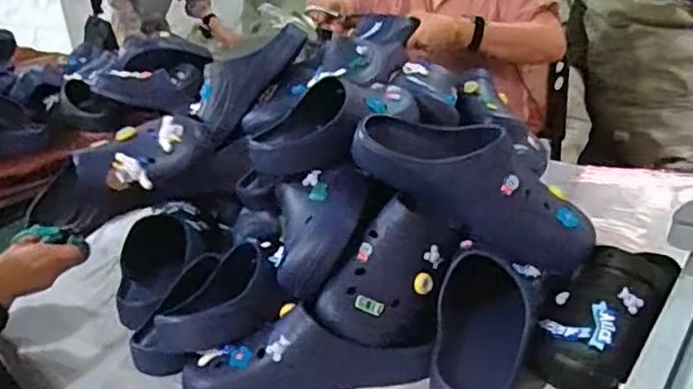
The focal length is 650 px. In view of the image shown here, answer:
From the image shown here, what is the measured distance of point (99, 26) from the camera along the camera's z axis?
2.467 m

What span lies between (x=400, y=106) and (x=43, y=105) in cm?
111.7

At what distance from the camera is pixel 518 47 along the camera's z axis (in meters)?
1.573

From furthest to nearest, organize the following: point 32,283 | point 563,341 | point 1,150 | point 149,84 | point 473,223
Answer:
point 149,84 → point 1,150 → point 32,283 → point 473,223 → point 563,341

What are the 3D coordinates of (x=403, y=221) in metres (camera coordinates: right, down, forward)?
(0.067, 0.032, 0.759)

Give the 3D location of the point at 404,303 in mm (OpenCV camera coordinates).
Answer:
(67, 126, 753)

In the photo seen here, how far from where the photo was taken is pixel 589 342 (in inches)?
27.32

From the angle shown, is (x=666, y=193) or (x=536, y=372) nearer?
(x=536, y=372)

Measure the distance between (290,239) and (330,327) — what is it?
121 mm

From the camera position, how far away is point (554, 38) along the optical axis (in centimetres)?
159.0

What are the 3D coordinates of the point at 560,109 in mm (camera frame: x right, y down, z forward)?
(653, -260, 1979)

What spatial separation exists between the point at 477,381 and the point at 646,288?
9.08 inches

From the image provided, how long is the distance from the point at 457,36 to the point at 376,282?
39.62 inches

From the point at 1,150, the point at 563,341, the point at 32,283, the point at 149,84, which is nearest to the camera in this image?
the point at 563,341

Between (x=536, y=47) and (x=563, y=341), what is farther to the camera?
(x=536, y=47)

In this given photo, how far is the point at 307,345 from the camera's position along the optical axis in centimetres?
72.2

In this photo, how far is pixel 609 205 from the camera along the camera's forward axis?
1.160 meters

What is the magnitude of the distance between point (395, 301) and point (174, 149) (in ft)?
1.185

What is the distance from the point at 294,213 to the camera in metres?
0.810

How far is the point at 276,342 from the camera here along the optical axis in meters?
0.715

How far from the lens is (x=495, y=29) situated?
60.63 inches

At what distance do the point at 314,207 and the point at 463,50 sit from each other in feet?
3.120

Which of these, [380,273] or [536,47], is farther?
[536,47]
